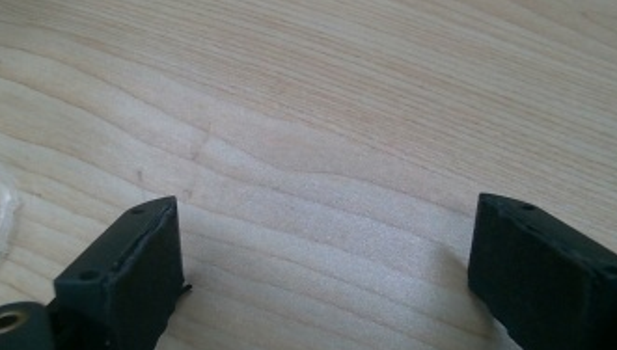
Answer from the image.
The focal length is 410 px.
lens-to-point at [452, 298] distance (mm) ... 102
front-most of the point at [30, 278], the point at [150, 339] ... point at [150, 339]
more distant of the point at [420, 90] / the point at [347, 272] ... point at [420, 90]
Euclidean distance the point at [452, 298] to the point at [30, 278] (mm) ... 108
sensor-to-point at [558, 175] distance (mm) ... 123
